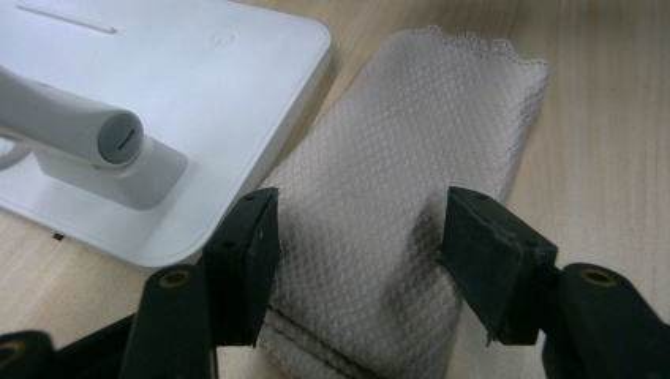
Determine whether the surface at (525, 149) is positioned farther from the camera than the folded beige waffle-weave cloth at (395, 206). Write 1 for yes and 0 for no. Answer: 1
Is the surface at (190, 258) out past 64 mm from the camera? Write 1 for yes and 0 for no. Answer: 1
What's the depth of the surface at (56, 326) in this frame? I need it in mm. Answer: 105 mm
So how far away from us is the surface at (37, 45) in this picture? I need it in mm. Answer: 146 mm
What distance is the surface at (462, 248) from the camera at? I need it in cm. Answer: 8.3 cm
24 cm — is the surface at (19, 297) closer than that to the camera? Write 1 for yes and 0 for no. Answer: 1
